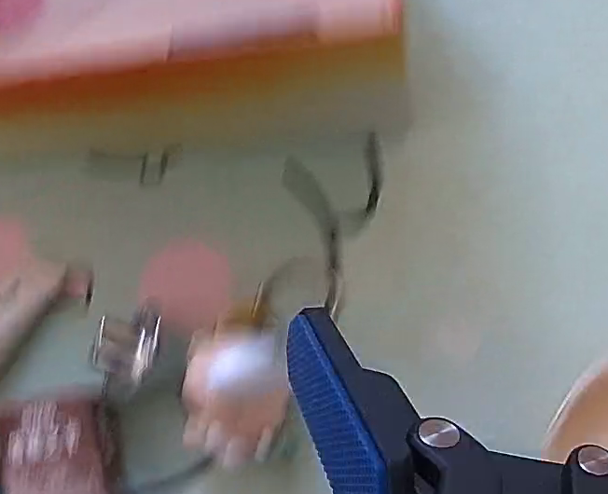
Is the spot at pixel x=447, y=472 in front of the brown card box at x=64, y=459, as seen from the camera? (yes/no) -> Yes.
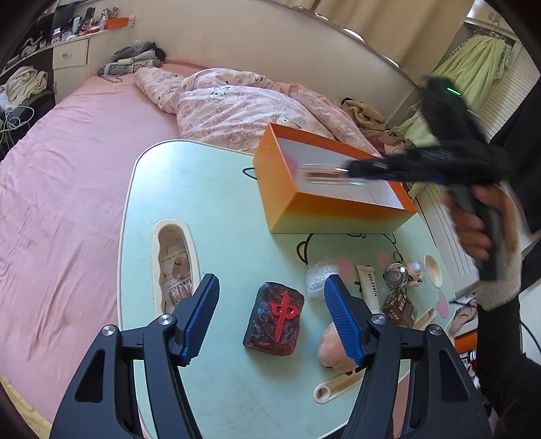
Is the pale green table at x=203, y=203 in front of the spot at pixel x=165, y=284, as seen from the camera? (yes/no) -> No.
